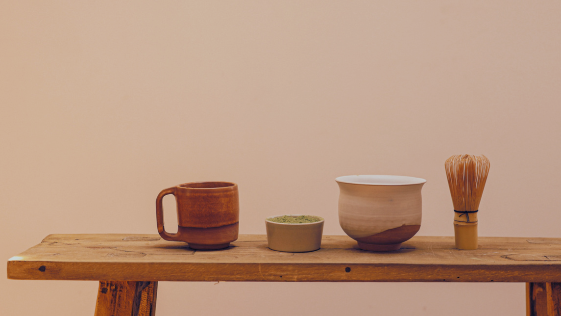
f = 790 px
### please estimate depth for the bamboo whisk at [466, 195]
about 93.4 centimetres

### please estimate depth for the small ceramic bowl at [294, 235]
about 91.6 centimetres

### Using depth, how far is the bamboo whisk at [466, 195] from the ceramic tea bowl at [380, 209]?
about 10.8 centimetres

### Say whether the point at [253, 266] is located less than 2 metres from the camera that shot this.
yep

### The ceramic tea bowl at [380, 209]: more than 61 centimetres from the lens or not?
yep

